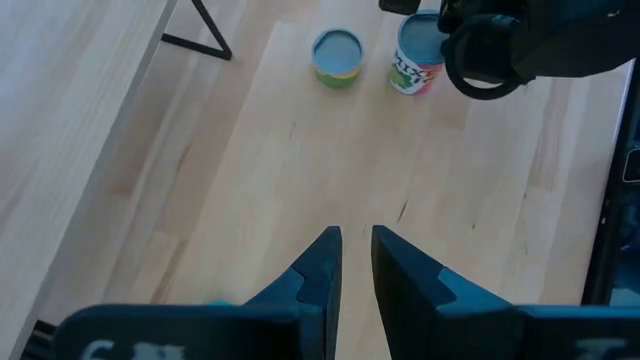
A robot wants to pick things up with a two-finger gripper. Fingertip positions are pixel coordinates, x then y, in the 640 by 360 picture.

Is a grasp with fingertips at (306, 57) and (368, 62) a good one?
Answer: Yes

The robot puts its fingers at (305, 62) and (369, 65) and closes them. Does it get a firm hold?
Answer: Yes

